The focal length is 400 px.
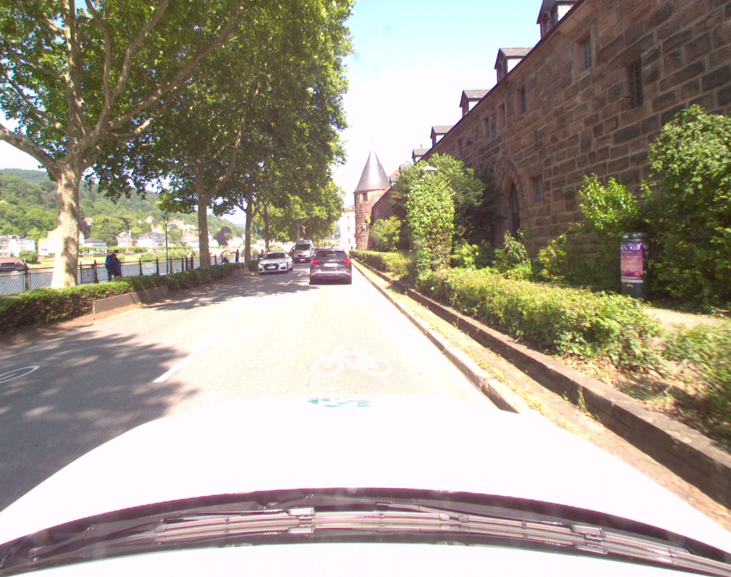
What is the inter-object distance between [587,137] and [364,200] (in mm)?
66859

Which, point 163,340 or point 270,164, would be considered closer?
point 163,340

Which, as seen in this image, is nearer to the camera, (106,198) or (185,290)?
(185,290)

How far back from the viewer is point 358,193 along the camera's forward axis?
73.9m

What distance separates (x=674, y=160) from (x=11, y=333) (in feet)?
41.0

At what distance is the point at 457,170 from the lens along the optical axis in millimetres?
20664

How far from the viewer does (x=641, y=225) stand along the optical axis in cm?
935

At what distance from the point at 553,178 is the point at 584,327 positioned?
1292cm

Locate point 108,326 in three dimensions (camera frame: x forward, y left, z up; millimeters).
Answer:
(8523, 5674, -816)

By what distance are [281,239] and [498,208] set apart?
56.5m

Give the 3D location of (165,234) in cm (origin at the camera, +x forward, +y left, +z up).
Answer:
(2236, 1174, 315)

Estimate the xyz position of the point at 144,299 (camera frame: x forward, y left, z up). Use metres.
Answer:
(12.50, 7.17, -0.34)

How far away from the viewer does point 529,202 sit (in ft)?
57.3

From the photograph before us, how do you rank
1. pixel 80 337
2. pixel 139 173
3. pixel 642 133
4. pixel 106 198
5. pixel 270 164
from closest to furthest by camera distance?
pixel 80 337
pixel 642 133
pixel 106 198
pixel 139 173
pixel 270 164

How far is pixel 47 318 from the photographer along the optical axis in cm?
829

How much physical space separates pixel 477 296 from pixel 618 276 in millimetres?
5071

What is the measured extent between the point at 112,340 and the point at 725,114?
38.0ft

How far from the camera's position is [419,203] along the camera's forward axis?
10616 mm

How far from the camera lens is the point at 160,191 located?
35914 mm

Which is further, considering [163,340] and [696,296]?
[696,296]

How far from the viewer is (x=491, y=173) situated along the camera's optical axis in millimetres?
20310

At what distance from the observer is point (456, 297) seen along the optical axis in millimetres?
7951

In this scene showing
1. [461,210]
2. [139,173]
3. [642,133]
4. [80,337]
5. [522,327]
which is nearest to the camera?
[522,327]
